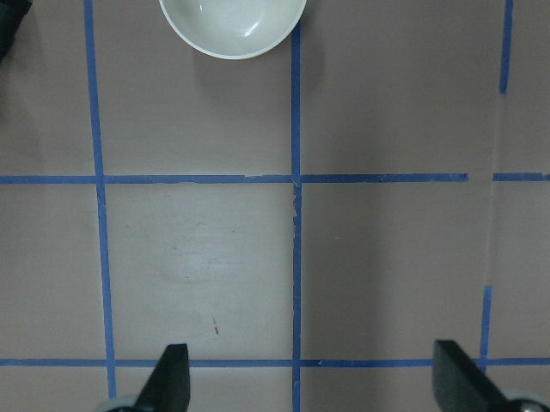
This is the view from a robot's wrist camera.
<question>Which way and how far, on each of its three axes, should the hand travel to reach the bowl seen at x=234, y=24? Use centimeters. Tell me briefly.</question>
<answer>The fingertips need to go 6.4 centimeters left, 23.3 centimeters up and 32.5 centimeters forward.</answer>
